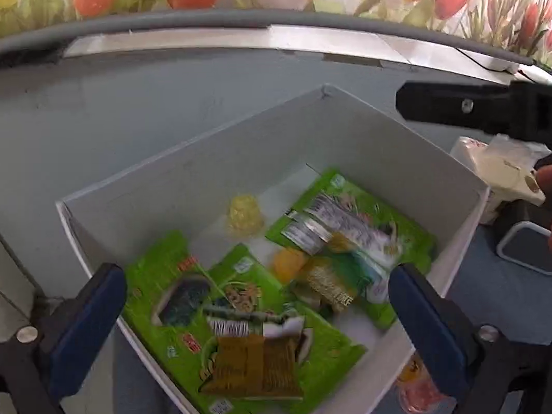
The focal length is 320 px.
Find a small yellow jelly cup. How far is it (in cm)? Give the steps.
Pixel: (245, 214)
Edge pixels: (240, 195), (248, 236)
Size in pixels = sqrt((248 - 240)^2 + (236 - 195)^2) = 42 px
Actual size ≈ 4.1 cm
Distance from the camera = focal length * actual size / size in pixels = 320 * 4.1 / 42 = 31.2 cm
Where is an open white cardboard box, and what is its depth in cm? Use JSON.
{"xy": [209, 173], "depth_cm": 26.6}
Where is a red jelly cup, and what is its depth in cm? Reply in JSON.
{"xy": [419, 390], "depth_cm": 19.1}
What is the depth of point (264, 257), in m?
0.296
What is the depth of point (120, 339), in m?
0.224
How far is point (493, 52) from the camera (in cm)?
41.4
